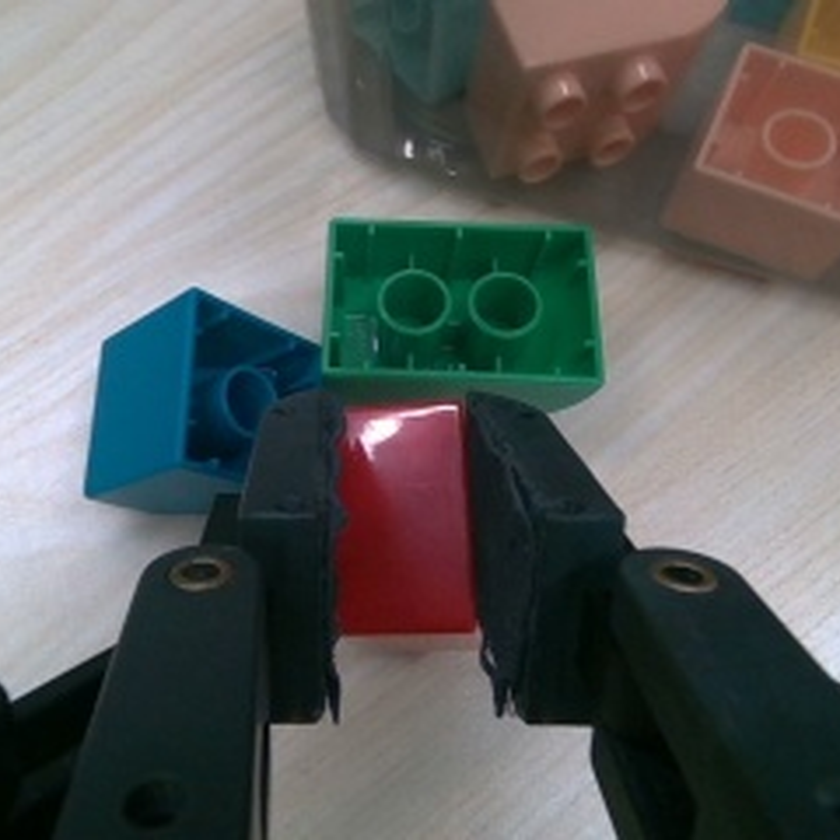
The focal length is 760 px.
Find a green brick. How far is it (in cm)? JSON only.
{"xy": [463, 323], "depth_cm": 13.9}
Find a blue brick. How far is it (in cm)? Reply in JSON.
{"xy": [180, 407], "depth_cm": 12.1}
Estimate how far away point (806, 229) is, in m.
0.141
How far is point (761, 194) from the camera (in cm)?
13.8
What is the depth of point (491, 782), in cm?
12.9
